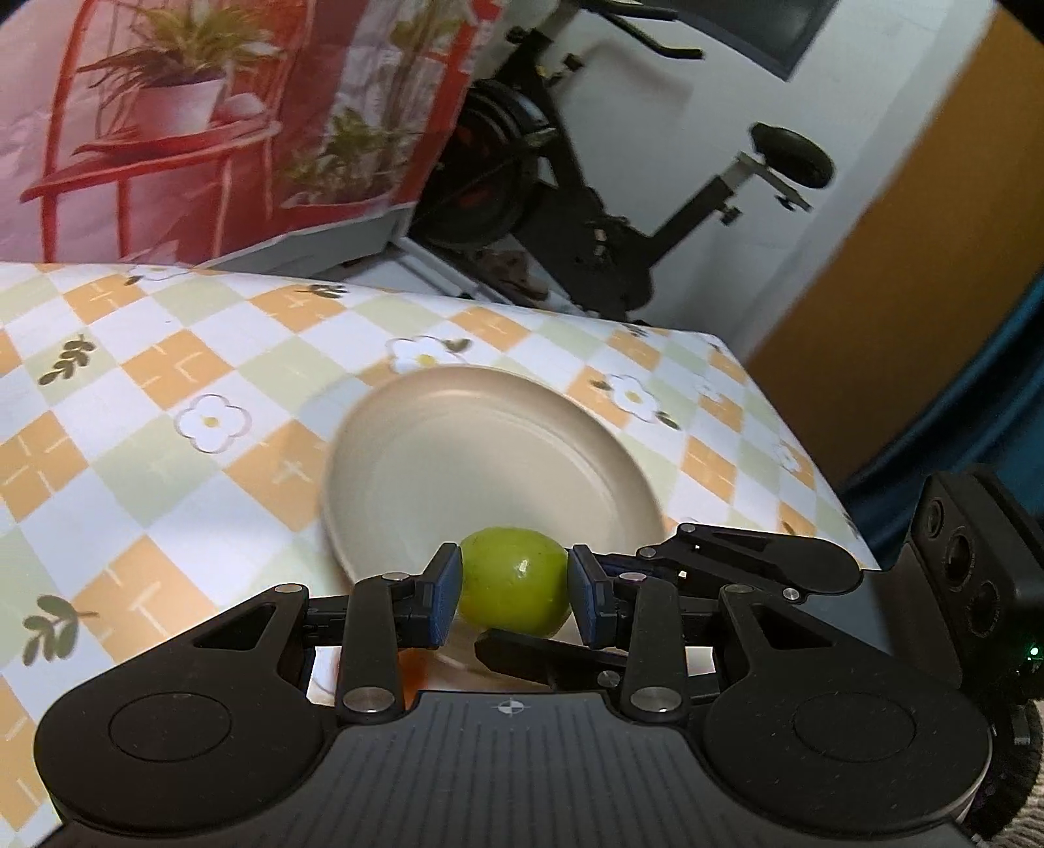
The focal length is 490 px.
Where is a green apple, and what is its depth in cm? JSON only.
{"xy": [514, 591], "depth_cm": 15.3}
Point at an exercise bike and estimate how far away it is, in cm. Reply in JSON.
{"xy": [588, 214], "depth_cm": 103.6}
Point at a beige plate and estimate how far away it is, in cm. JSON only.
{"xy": [457, 456], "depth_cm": 28.3}
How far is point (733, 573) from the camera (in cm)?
17.5
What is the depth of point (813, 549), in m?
0.183
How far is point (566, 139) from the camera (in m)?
1.027
